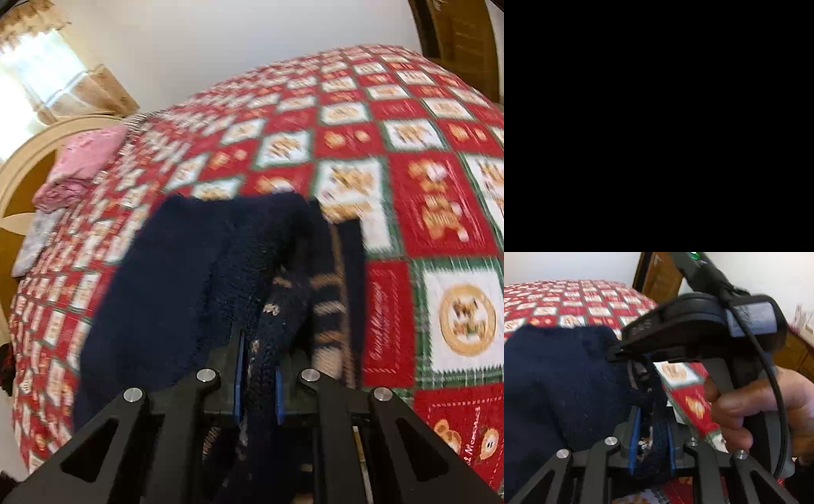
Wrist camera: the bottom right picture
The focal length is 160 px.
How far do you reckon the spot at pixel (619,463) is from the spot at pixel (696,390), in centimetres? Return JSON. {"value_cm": 28.8}
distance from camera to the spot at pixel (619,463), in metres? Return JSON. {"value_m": 0.063}
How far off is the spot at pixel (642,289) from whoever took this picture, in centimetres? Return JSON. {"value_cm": 214.3}
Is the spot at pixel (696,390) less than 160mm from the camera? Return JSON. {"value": false}
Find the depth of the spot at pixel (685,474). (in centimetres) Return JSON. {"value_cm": 6.8}
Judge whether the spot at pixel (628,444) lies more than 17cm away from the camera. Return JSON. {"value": false}
